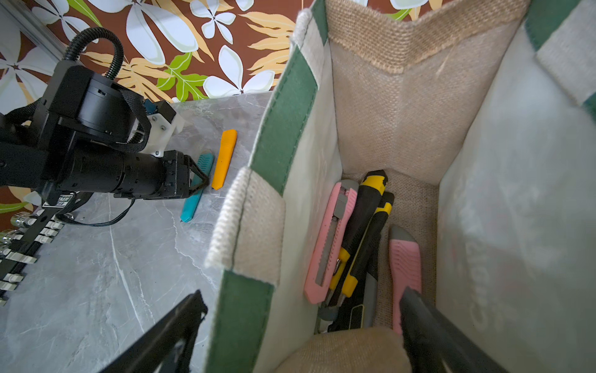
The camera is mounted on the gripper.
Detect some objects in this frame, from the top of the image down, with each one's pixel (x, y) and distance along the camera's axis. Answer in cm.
- orange utility knife: [229, 137], 45.3 cm
- pink utility knife: [341, 203], 26.9 cm
- pink utility knife: [404, 256], 25.3 cm

